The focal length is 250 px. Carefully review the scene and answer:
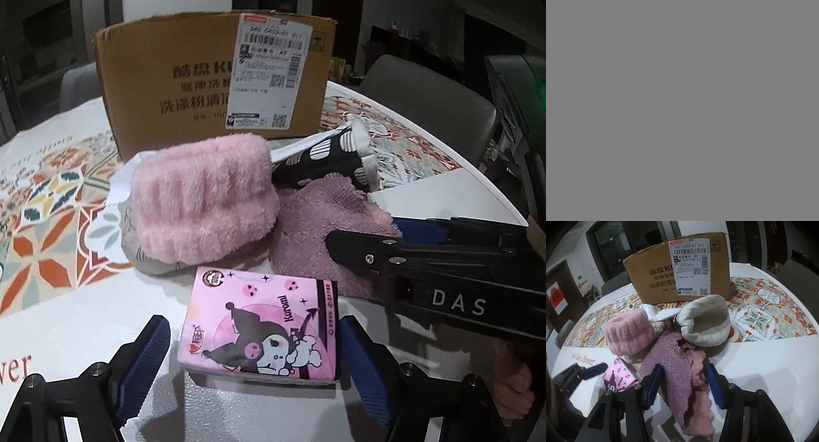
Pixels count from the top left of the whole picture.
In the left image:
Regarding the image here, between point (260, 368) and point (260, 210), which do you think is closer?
point (260, 368)

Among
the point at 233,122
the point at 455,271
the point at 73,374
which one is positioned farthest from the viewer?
the point at 233,122

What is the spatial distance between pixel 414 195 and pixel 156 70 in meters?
0.275

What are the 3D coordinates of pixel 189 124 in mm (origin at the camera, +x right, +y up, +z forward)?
(-81, 99, 232)

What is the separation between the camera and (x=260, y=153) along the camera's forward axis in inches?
4.82

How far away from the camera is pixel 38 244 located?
0.148 metres

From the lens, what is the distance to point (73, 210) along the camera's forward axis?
0.593ft

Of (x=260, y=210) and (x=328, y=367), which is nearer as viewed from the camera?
(x=328, y=367)

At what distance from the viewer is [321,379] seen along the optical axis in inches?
3.52

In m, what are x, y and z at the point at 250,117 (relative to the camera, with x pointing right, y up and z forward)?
(-0.022, 0.110, 0.252)

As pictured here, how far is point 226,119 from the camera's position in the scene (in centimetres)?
24.4

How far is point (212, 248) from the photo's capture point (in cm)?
11.4

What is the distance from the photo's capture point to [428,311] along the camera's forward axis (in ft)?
0.230

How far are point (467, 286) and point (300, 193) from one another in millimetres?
123

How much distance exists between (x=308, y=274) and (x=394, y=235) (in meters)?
0.065

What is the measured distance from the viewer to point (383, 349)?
82mm

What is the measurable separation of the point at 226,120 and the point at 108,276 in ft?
0.607
